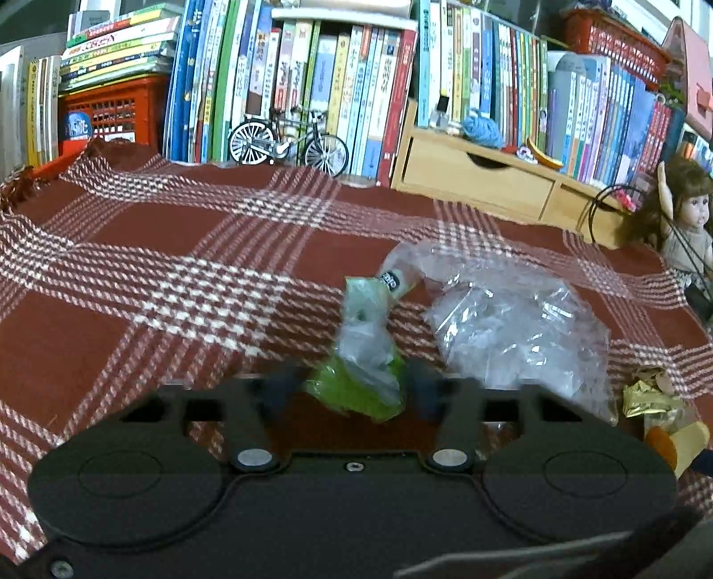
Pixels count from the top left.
1. Tell which is farther away: pixel column 232, row 109 or pixel column 312, row 342.
Pixel column 232, row 109
2. Determine whether pixel column 532, row 340 or pixel column 291, row 31 is closer to the camera.
Pixel column 532, row 340
3. How far off is pixel column 321, row 271 from whoever took this picture? A rough figure will do.
246 mm
4. For this image, determine the depth of pixel column 247, row 116. A rough figure will do.
425 mm
